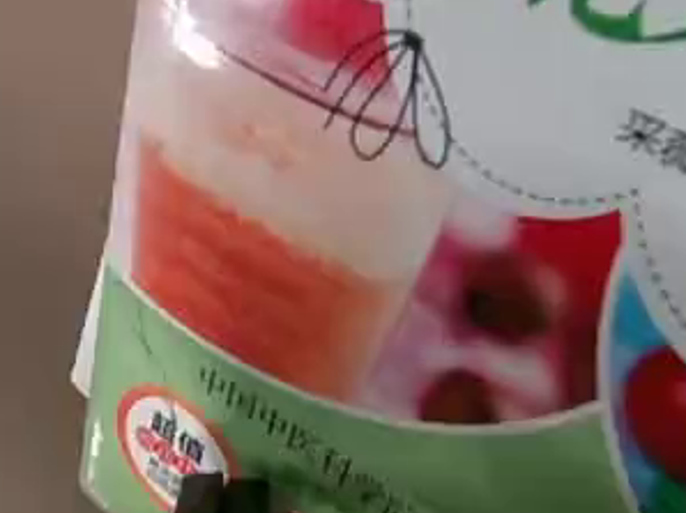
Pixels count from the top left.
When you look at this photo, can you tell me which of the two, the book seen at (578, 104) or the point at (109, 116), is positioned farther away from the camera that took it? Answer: My answer is the point at (109, 116).
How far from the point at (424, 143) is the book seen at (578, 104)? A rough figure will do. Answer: Just about 2 cm.
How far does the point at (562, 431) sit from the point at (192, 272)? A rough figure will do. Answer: I'd say 6 cm.
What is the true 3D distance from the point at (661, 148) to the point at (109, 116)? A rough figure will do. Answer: The distance is about 15 cm.
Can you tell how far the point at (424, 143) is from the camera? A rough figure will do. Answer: Estimated at 11 cm.
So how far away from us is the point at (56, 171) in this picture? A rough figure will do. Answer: Roughly 24 cm.
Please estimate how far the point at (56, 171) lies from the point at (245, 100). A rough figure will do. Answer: They're about 13 cm apart.
